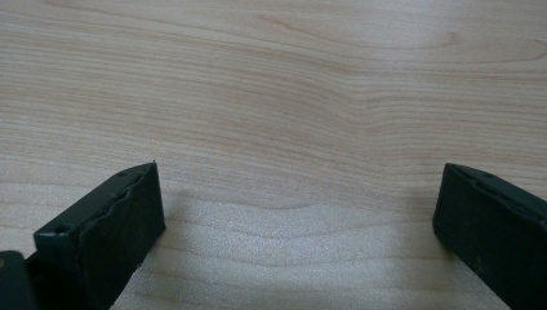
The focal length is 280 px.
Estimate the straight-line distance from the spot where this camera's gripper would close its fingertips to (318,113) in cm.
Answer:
2.6

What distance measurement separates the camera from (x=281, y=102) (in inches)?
4.68

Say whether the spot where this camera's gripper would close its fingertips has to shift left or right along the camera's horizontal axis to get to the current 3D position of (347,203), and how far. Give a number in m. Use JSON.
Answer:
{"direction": "right", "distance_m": 0.018}

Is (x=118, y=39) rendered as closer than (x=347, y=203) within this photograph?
No

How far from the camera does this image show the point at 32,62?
0.423ft

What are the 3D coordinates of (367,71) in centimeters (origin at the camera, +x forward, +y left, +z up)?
(12.8, -4.3, 3.8)

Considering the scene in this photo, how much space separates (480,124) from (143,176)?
0.425 feet

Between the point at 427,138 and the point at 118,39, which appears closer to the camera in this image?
the point at 427,138

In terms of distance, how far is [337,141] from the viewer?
111 mm

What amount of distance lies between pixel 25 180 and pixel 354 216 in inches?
4.74

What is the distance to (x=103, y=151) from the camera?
0.108m

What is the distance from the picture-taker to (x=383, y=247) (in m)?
0.094

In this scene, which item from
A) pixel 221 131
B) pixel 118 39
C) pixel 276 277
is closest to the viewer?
pixel 276 277

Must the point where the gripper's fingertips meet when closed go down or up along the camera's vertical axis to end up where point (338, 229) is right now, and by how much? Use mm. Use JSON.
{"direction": "down", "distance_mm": 19}

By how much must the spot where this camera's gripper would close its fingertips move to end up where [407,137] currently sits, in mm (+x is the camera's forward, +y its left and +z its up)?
(0, -45, 13)

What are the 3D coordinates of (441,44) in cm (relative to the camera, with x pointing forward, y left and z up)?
(13.6, -8.3, 5.4)

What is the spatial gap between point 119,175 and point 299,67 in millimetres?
88

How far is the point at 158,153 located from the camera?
0.108 m

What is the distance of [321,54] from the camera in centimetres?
13.2

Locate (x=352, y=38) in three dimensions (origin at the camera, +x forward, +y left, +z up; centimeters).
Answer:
(13.7, -3.9, 5.7)

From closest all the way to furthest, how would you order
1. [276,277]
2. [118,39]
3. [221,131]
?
[276,277] < [221,131] < [118,39]

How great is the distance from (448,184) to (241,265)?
0.066m

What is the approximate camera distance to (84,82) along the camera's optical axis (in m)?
0.124

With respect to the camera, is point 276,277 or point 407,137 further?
point 407,137

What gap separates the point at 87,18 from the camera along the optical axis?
14.3cm

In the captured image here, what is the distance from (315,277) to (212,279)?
33 mm
